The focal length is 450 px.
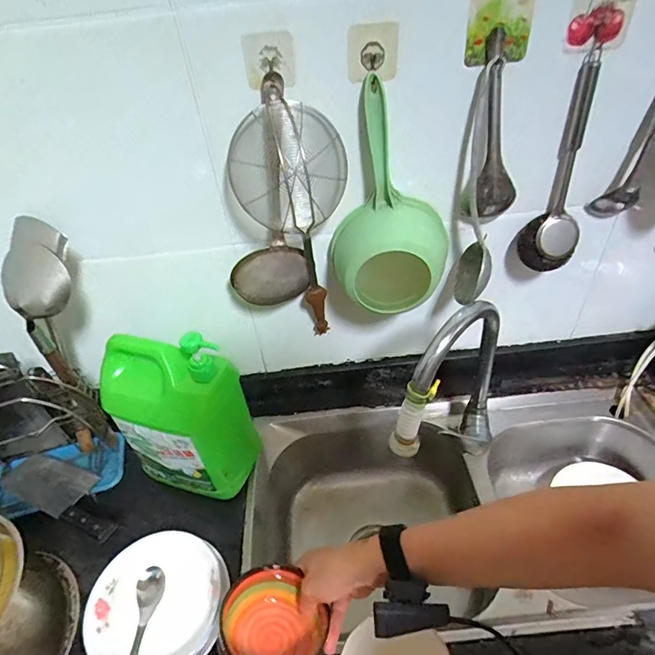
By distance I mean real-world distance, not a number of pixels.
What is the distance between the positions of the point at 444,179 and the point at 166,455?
0.643 m

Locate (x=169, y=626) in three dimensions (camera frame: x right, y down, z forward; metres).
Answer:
(-0.208, 0.394, 0.591)

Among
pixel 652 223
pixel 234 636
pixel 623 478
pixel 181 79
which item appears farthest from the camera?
pixel 623 478

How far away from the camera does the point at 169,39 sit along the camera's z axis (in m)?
0.520

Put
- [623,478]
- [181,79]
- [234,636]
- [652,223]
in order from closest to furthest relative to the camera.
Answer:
[234,636], [181,79], [652,223], [623,478]

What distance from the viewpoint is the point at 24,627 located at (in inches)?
21.09

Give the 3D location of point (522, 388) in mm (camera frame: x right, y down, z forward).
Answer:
(379, 118, 872)

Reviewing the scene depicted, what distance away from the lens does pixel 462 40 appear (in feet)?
1.785

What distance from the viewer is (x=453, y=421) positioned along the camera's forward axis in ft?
2.796

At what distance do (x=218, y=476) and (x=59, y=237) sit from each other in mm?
411

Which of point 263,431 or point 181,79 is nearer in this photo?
point 181,79

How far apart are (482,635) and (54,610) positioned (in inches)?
21.82

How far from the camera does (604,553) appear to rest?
358mm

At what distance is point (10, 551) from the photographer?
21.99 inches

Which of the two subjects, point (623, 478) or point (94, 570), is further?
point (623, 478)

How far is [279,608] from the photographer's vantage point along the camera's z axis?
0.519m

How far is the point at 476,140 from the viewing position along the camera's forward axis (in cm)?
58.6

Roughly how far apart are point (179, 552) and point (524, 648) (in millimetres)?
477

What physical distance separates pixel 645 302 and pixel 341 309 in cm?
57.0

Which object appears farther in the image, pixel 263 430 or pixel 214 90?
pixel 263 430

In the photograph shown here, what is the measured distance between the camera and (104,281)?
2.367 feet

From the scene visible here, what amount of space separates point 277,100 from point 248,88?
44mm

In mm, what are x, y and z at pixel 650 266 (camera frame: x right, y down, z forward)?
(551, -104, 765)
